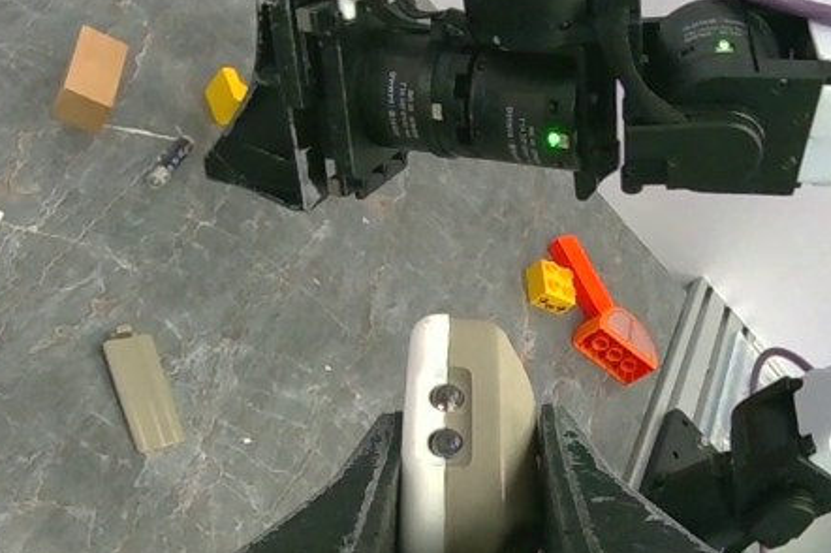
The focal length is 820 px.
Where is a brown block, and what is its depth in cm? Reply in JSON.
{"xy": [93, 81], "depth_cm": 42.1}
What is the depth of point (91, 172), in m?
0.425
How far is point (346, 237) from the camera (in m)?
0.527
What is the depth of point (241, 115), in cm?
39.5
